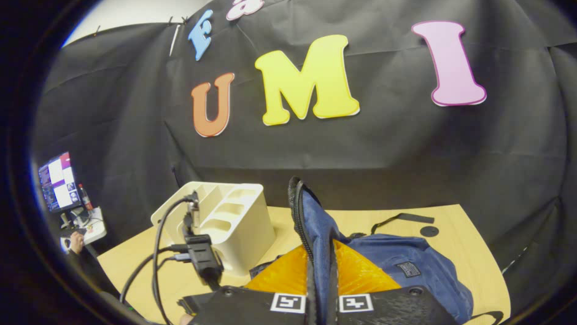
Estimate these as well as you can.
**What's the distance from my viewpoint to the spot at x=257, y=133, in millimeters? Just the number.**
745

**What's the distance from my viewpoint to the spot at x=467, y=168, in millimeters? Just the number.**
412

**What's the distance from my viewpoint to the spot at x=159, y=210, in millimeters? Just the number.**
545

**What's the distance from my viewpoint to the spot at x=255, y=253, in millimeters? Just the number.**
444

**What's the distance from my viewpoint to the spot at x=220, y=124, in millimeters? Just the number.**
841

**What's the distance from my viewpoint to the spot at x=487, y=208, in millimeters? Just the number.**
384

